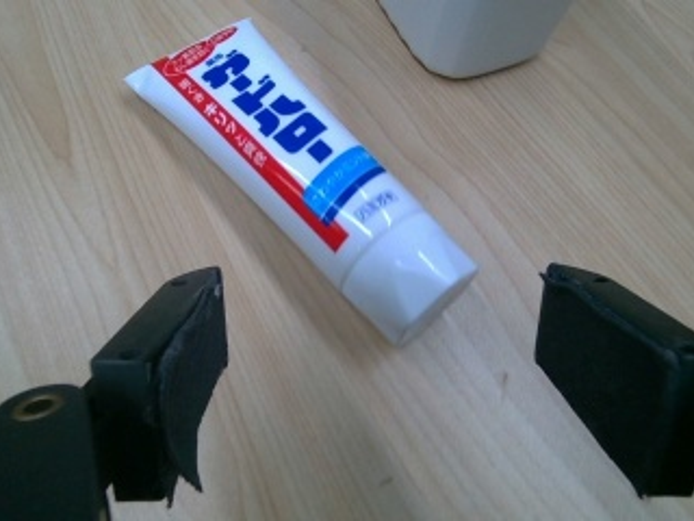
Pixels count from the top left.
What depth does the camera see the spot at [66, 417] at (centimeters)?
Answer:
Around 6.1 centimeters
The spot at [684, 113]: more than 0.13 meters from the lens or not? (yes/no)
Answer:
Yes
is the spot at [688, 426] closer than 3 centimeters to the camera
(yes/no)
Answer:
No
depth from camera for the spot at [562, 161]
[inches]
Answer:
Around 8.2 inches
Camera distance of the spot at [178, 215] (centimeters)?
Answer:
Around 18.0 centimeters
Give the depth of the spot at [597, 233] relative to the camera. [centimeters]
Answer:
Around 19.6 centimeters
